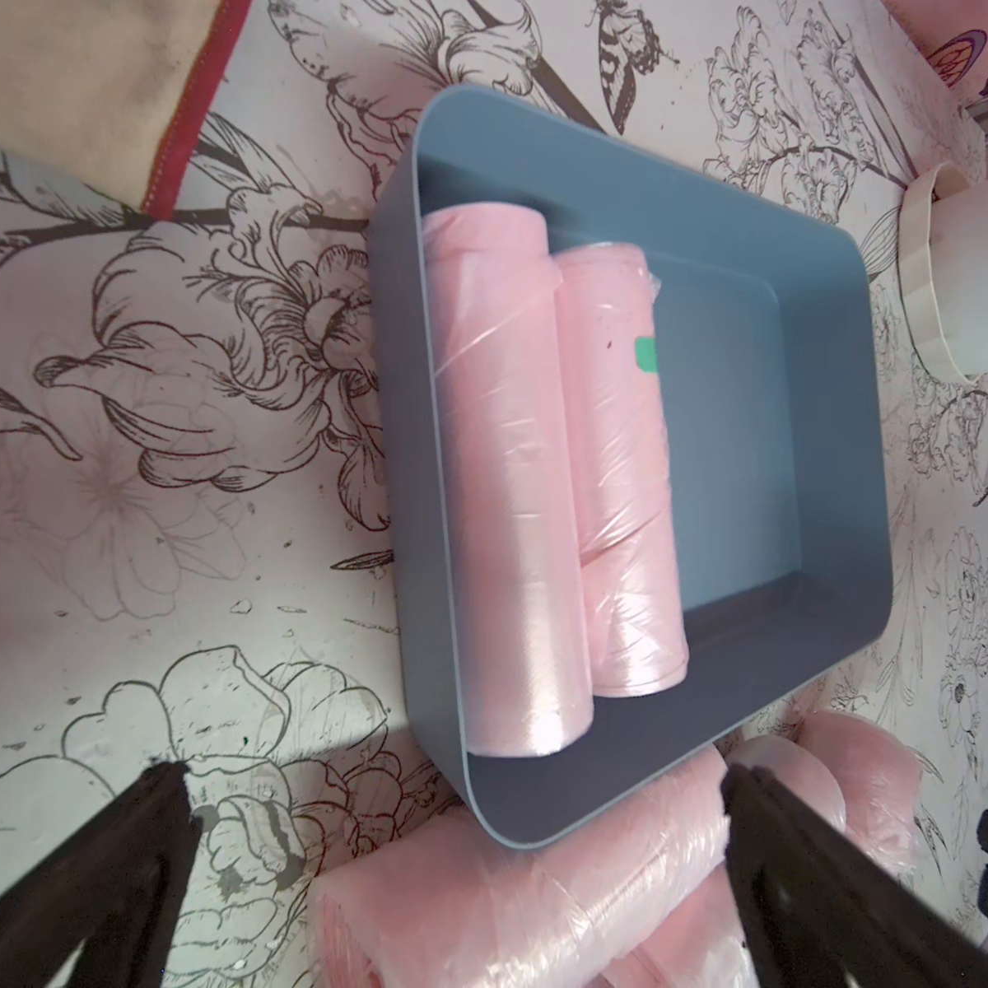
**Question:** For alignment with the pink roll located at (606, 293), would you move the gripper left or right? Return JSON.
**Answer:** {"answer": "right"}

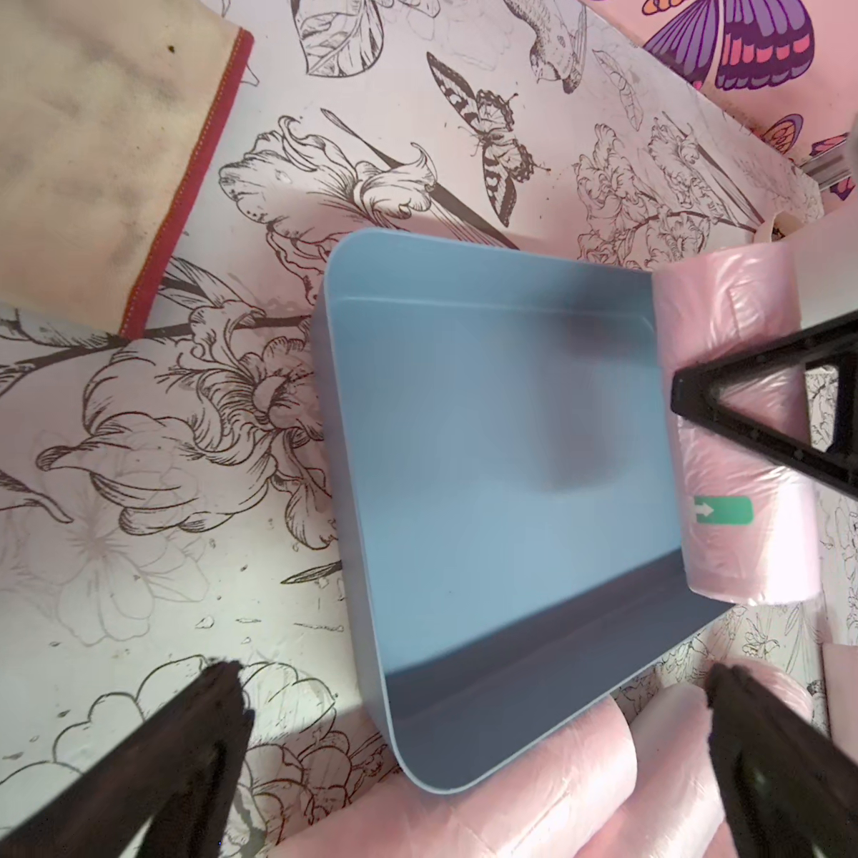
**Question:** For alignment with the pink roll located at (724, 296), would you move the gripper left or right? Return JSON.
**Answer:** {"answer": "right"}

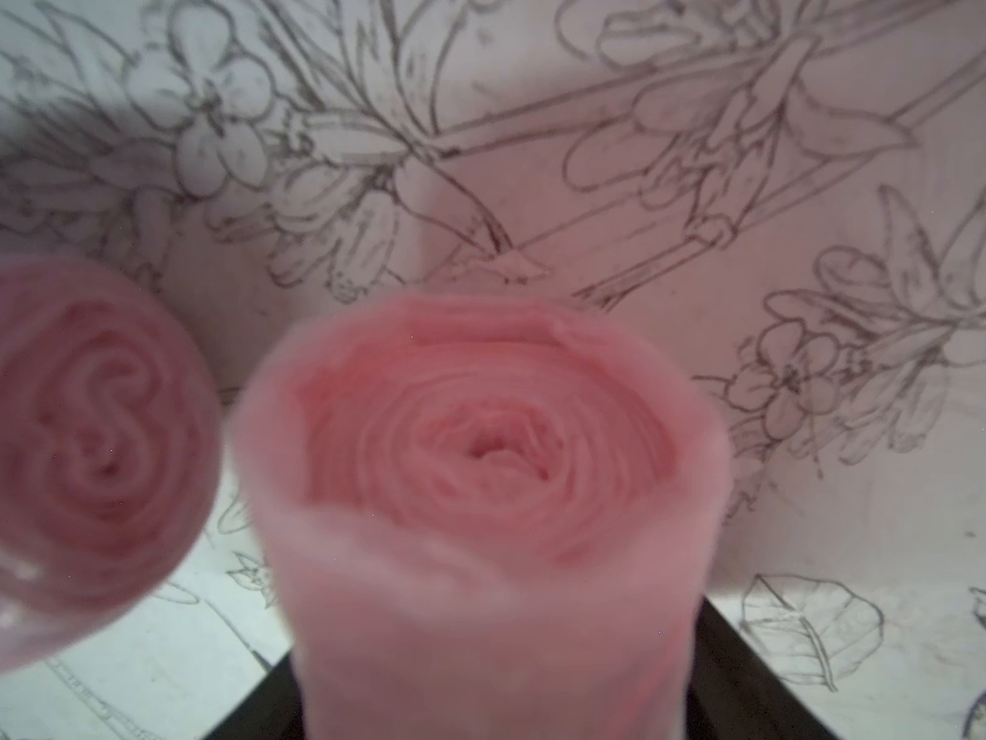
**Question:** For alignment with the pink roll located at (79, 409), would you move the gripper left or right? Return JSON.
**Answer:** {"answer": "left"}

